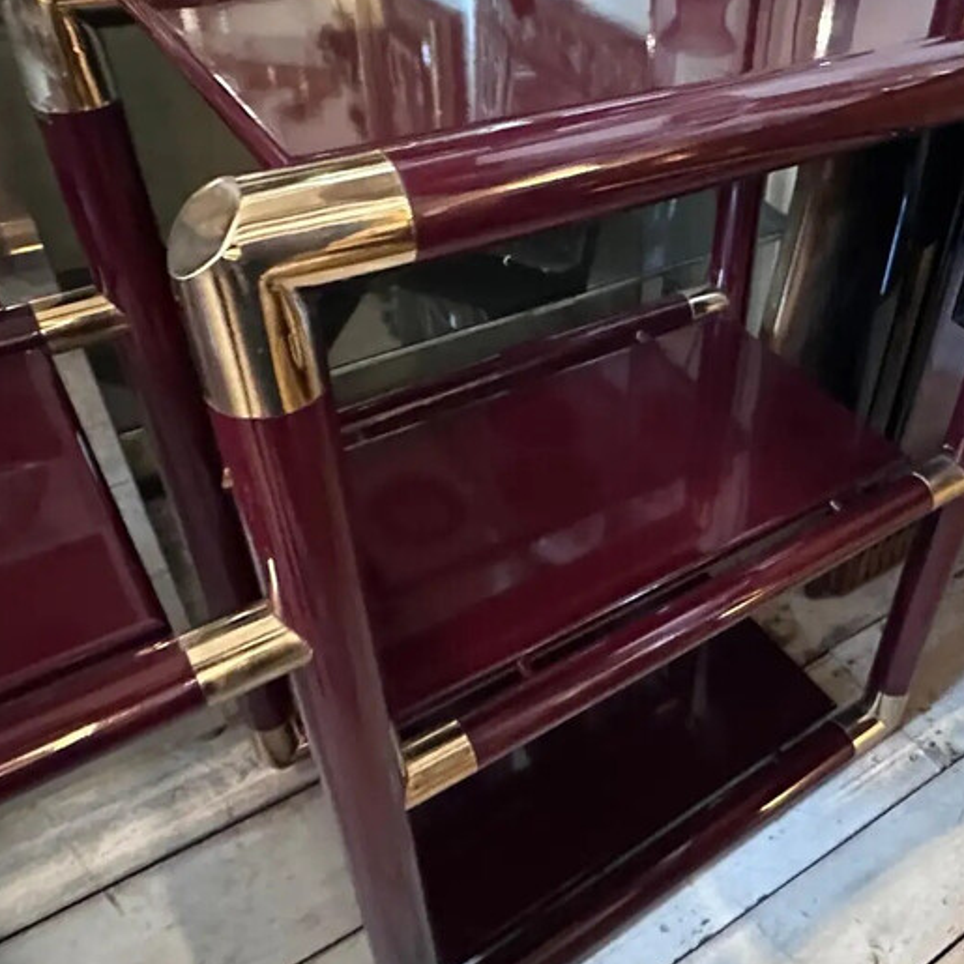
I'm about to grab the brass corner cap @ <276, 264>. How wide is it in cm? Round it.
11 centimetres

What distance is the brass corner cap @ <276, 264> from the camera at in cm? Round it.
76 centimetres

